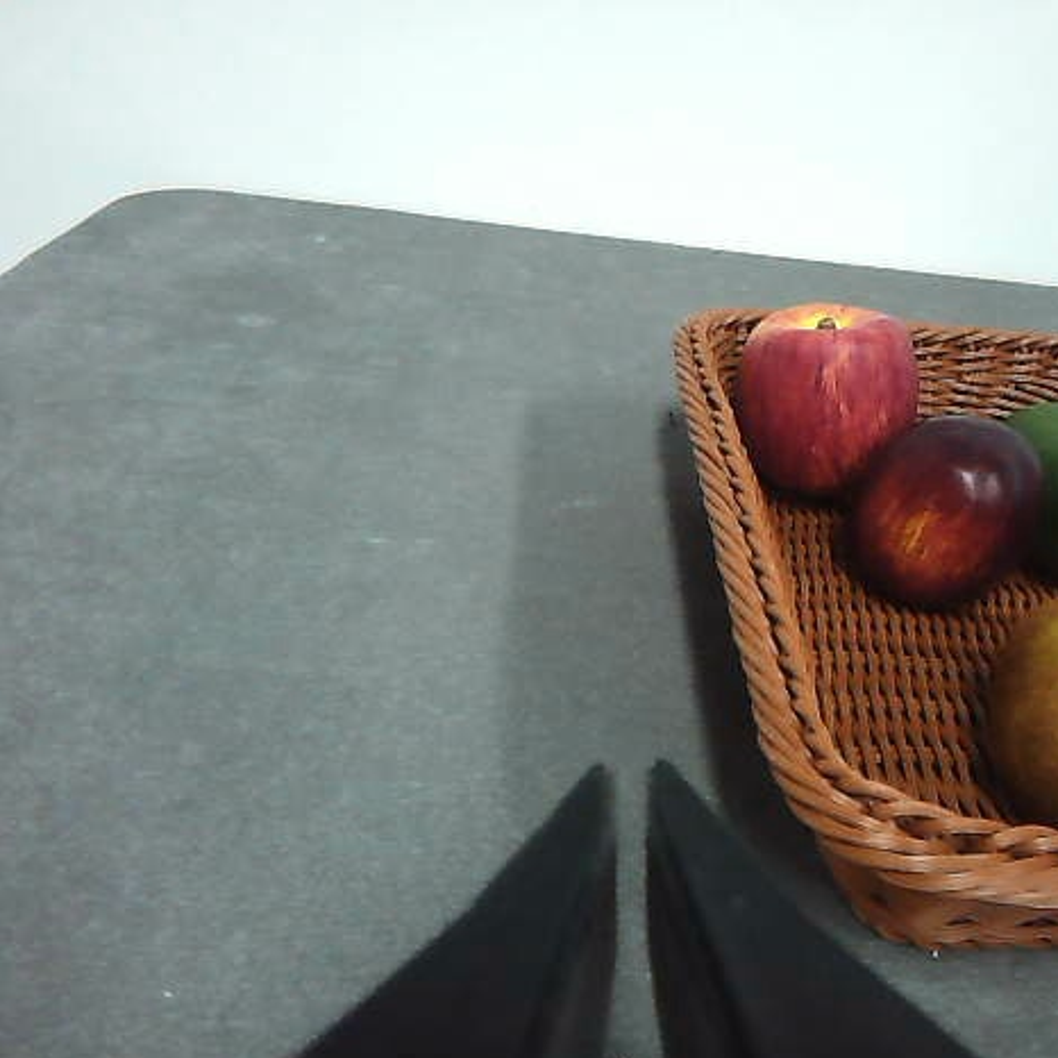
(1) To drag the red apple away from the centre of the photo, which way should it be pulled, right or left?
Solution: Right
(2) From which side should air be blown at the red apple to move it toward the photo's middle, right or left?
Solution: Right
(3) To tow the dark red fruit located at (945, 502) toward the nearer side edge of the picture, do you pull it left?
Solution: No
